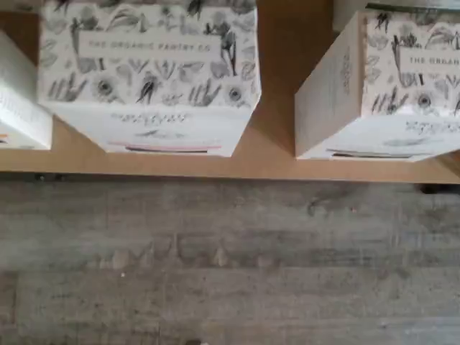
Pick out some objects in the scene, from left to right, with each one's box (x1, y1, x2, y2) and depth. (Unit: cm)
- white patterned cardboard box: [0, 30, 52, 150]; 34.4 cm
- white patterned cardboard box: [39, 0, 261, 157]; 23.9 cm
- white patterned cardboard box: [295, 11, 460, 162]; 24.7 cm

